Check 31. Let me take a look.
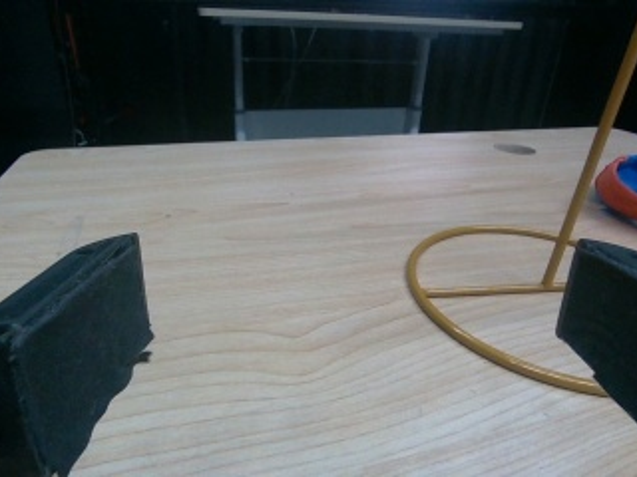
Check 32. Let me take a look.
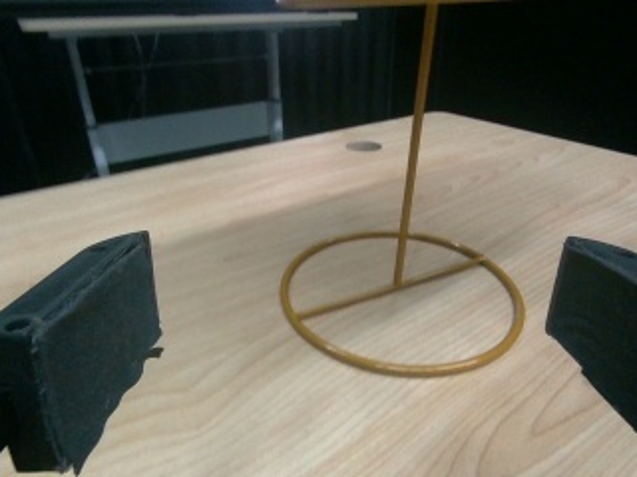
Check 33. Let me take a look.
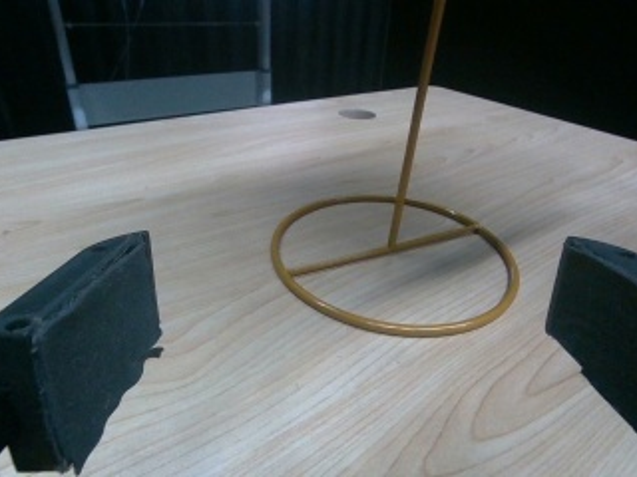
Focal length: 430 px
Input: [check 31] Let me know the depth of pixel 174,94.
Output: The camera is 152.7 cm from pixel 174,94.
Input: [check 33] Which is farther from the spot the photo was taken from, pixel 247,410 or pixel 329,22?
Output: My answer is pixel 329,22.
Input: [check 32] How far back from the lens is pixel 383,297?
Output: Depth: 28.9 cm.
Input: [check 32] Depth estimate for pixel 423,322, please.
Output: 26.6 cm from the camera.
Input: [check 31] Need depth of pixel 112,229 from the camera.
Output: 30.0 cm.
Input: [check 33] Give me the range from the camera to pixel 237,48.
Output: It's roughly 198.9 cm from the lens.
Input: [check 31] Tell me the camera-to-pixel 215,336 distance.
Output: Approximately 20.5 cm.
